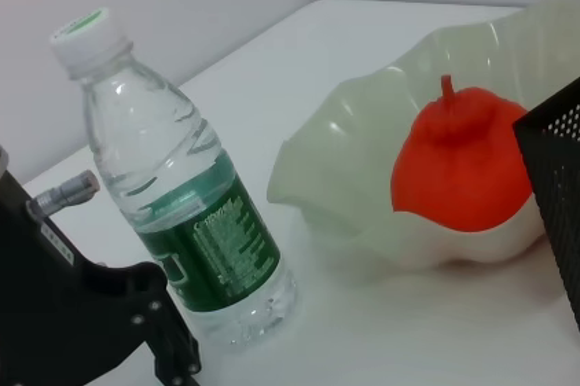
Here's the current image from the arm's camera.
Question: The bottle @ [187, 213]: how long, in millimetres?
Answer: About 177 millimetres

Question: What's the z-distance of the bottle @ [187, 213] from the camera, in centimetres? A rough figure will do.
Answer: About 39 centimetres

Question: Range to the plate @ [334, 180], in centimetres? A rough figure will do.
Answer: About 48 centimetres

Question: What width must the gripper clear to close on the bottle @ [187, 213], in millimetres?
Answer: About 57 millimetres

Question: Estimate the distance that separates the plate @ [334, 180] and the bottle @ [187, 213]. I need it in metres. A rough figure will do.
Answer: About 0.12 metres

